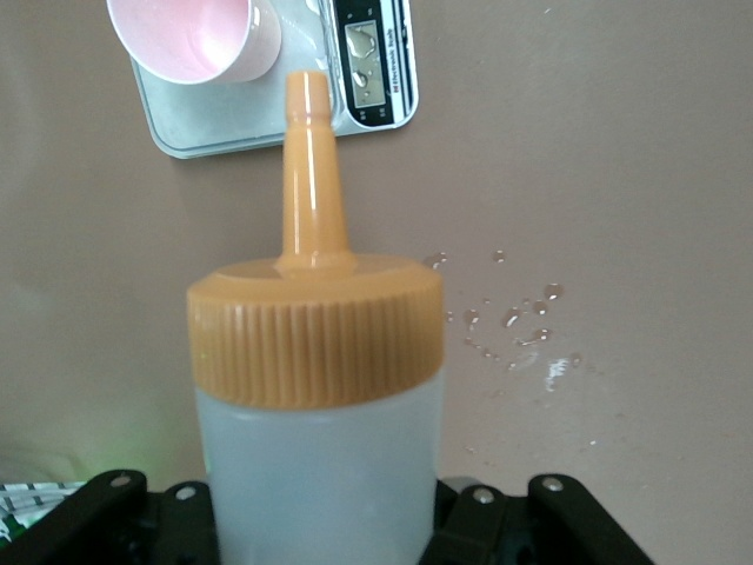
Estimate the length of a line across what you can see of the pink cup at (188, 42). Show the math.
Real size ≈ 9.6 cm
Edge pixels: (122, 42), (280, 42)
Size in the image = 280 − 122 = 158 px
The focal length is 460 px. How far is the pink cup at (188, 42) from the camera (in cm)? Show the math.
Distance = focal length × real size ÷ size in the image = 460 × 9.6 ÷ 158 = 27.9 cm
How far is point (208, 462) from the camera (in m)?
0.08
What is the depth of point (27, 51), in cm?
36.9
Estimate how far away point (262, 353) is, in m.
0.07
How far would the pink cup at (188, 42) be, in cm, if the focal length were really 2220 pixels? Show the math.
Distance = focal length × real size ÷ size in the image = 2220 × 9.6 ÷ 158 = 134.9 cm
